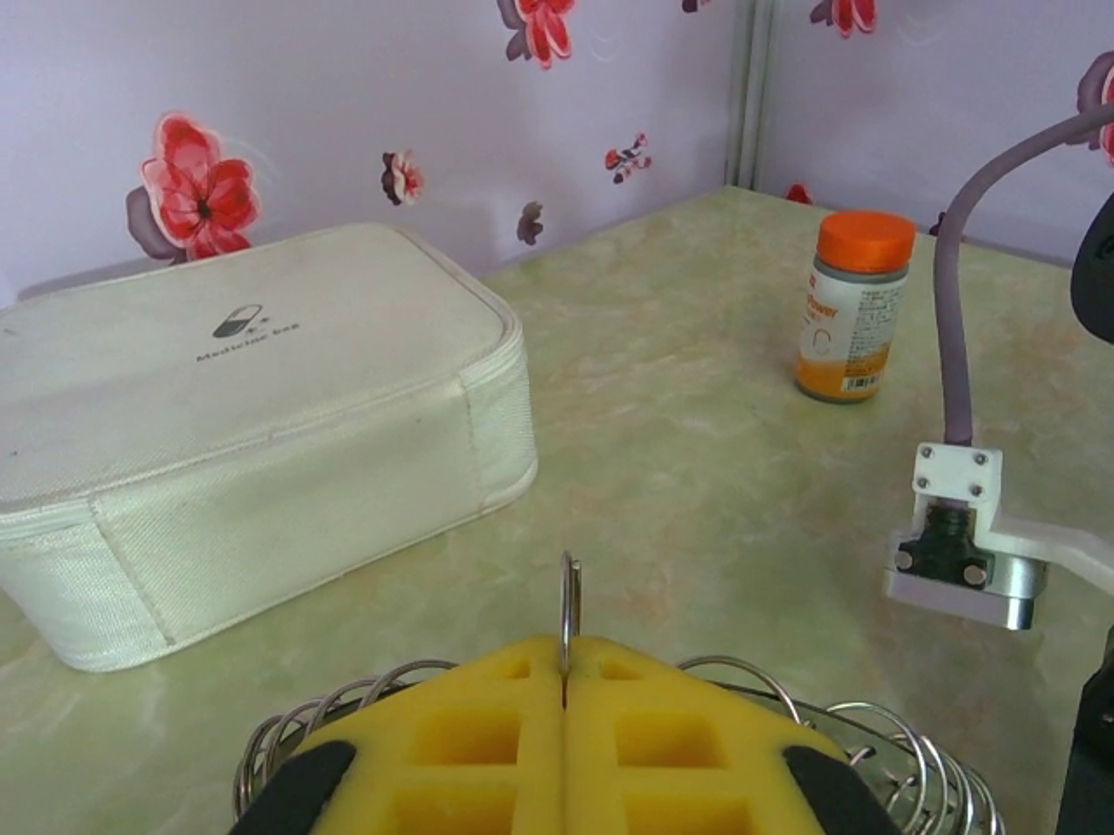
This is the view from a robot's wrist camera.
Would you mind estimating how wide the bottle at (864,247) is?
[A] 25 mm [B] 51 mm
B

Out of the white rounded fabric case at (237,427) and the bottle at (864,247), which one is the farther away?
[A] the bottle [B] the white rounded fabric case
A

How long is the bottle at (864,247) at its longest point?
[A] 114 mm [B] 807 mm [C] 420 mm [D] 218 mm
A

